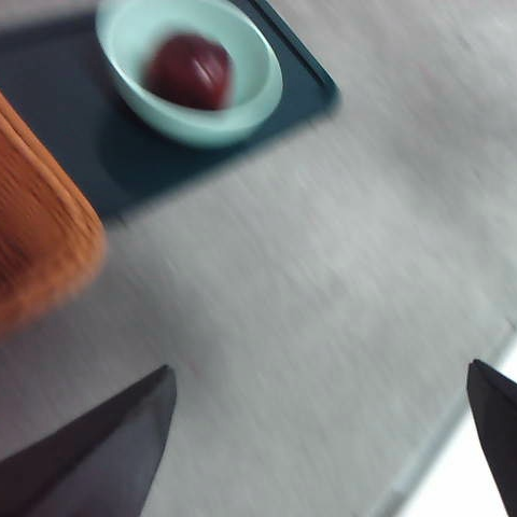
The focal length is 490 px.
[request] How should the jaws travel relative to themselves to get to the plum? [centimetres]
[reply] For the tool tip to get to the plum, move it 10cm left, 7cm up and 27cm forward.
